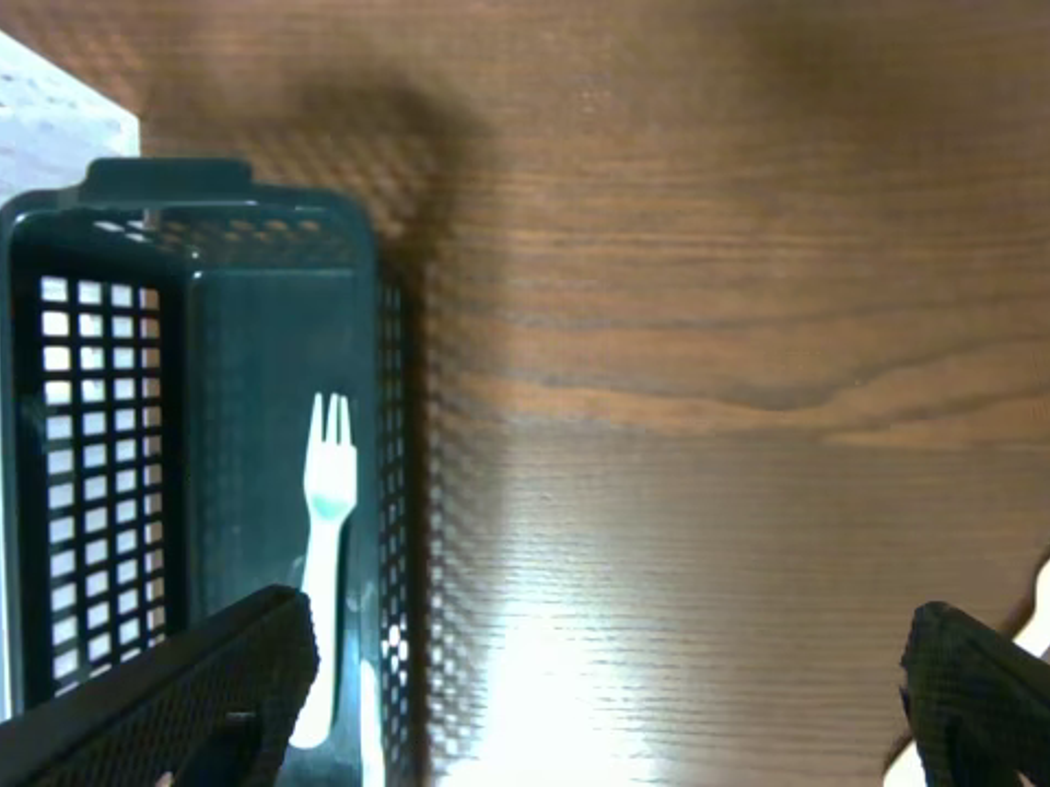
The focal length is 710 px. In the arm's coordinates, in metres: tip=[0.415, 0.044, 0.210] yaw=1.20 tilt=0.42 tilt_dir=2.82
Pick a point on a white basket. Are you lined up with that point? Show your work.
White basket: pixel (14, 123)
Where the gripper would land: (616, 465)
Offset right in the image ≈ -0.205 m
Offset up in the image ≈ 0.122 m
Image right, in the arm's axes = (cos(yaw), sin(yaw)) = (cos(1.20), sin(1.20)) = (0.362, 0.932)
Image up, in the arm's axes = (-sin(yaw), cos(yaw)) = (-0.932, 0.362)
Move = offset right × image right + offset up × image up = -0.205 × (0.362, 0.932) + 0.122 × (-0.932, 0.362) = (-0.188, -0.147) m
New position = tip + move = (0.415, 0.044) + (-0.188, -0.147) = (0.227, -0.103) m
Distance to move = √((-0.188)² + (-0.147)²) = 0.239 m
Lined up (within 0.02 m)? 0.239 ≥ 0.02, so no
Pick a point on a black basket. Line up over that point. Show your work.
Black basket: pixel (200, 298)
Where the gripper would land: (616, 465)
Offset right in the image ≈ -0.185 m
Offset up in the image ≈ 0.072 m
Image right, in the arm's axes = (cos(yaw), sin(yaw)) = (cos(1.20), sin(1.20)) = (0.362, 0.932)
Image up, in the arm's axes = (-sin(yaw), cos(yaw)) = (-0.932, 0.362)
Move = offset right × image right + offset up × image up = -0.185 × (0.362, 0.932) + 0.072 × (-0.932, 0.362) = (-0.134, -0.146) m
New position = tip + move = (0.415, 0.044) + (-0.134, -0.146) = (0.281, -0.102) m
Distance to move = √((-0.134)² + (-0.146)²) = 0.198 m
Lined up before moving (within 0.02 m)? 0.198 ≥ 0.02, so no
